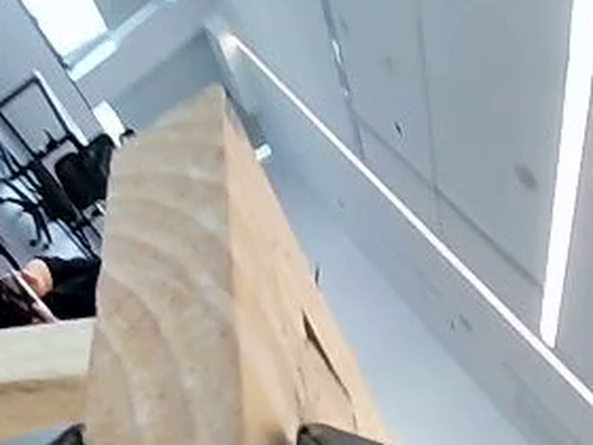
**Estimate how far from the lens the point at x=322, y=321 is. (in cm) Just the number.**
15.7

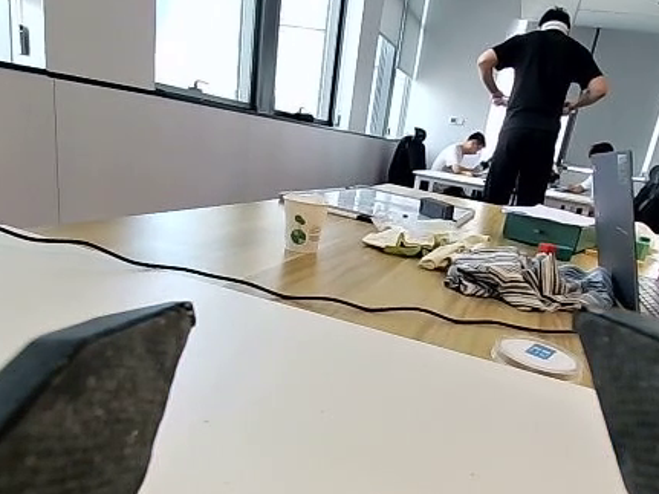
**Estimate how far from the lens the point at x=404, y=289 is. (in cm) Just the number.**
61.5

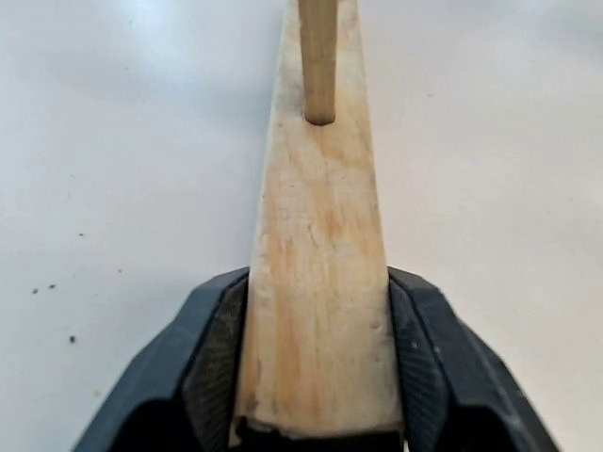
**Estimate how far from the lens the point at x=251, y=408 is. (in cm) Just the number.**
7.0

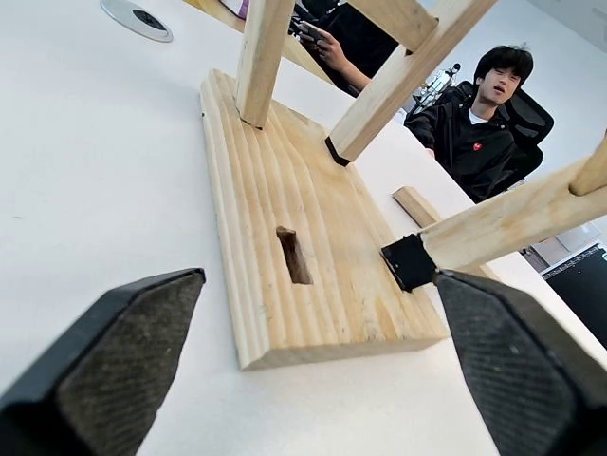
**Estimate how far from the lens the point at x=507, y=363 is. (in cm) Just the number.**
6.2

